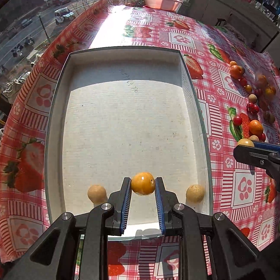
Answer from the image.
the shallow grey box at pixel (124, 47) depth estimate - 7.8 in
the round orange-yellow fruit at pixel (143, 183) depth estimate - 4.2 in
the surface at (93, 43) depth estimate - 9.6 in
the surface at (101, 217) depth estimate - 2.6 in
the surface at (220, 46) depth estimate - 11.7 in
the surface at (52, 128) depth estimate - 6.0 in
